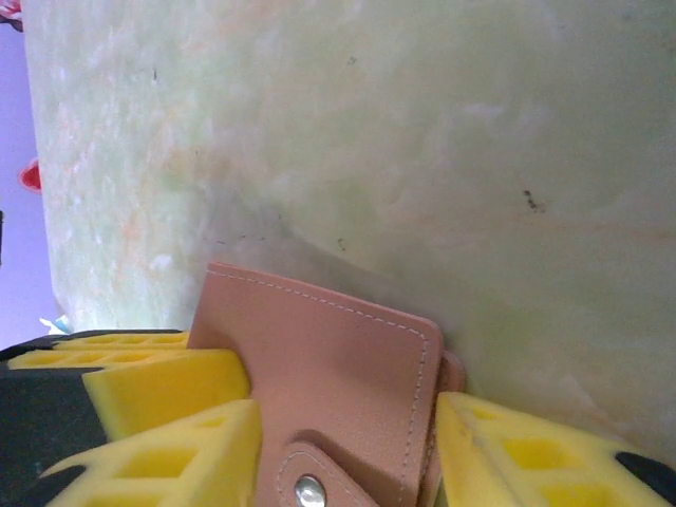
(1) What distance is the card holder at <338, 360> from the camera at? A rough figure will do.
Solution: around 10 cm
